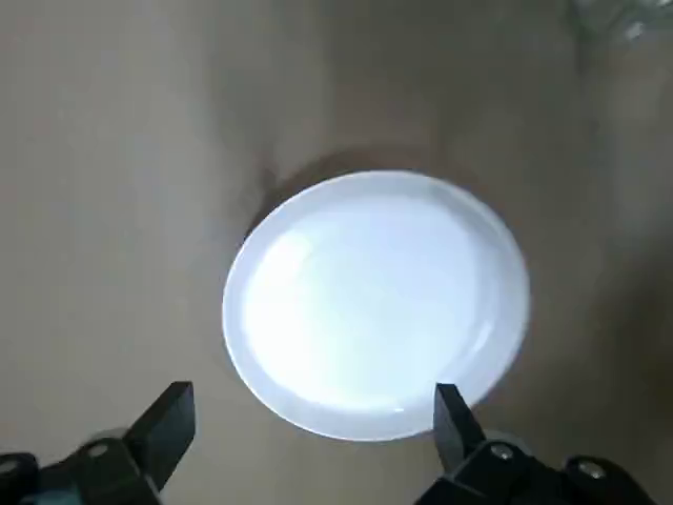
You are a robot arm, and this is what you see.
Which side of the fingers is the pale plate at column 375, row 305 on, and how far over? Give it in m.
0.031 meters right or so.
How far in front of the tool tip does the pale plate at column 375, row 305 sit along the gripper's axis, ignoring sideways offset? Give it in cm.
About 11.3 centimeters, forward only.
